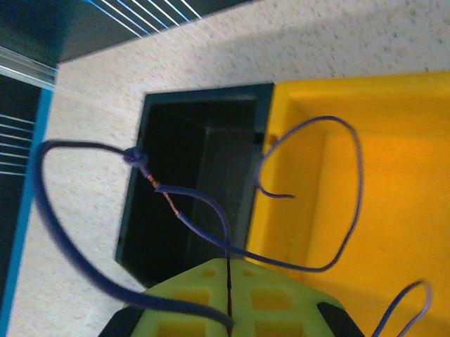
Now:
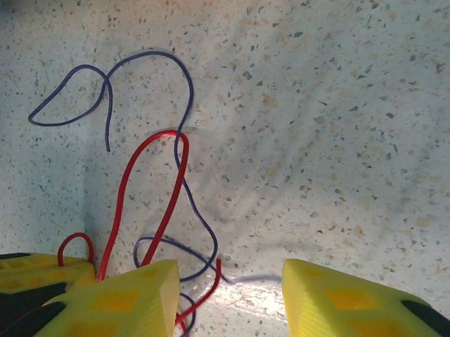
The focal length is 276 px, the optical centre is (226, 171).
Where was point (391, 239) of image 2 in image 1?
out of view
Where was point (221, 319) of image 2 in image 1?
out of view
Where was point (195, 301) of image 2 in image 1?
out of view
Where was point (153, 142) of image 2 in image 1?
out of view
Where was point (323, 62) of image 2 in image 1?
out of view
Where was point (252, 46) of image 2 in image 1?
out of view
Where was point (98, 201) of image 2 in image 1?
out of view
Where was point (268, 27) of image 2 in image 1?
out of view
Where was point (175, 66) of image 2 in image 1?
out of view
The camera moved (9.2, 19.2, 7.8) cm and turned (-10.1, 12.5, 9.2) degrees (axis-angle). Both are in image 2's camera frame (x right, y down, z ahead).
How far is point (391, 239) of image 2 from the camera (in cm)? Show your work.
Same point in image 1: out of view, so can't triangulate
Depth by eye ~ 11.5 cm
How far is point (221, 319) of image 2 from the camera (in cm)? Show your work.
Same point in image 1: out of view, so can't triangulate
Depth by eye ~ 15.1 cm
